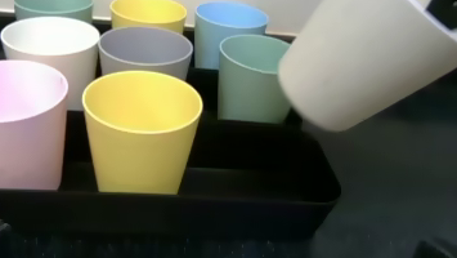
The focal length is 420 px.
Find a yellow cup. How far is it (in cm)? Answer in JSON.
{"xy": [143, 105], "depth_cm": 29.1}
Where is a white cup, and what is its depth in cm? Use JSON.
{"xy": [372, 49], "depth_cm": 17.7}
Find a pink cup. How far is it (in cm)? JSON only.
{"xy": [0, 99], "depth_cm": 28.1}
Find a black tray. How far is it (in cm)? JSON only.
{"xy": [260, 185], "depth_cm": 34.1}
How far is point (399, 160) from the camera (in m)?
0.390
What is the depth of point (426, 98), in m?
0.504
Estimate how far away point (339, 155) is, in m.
0.384
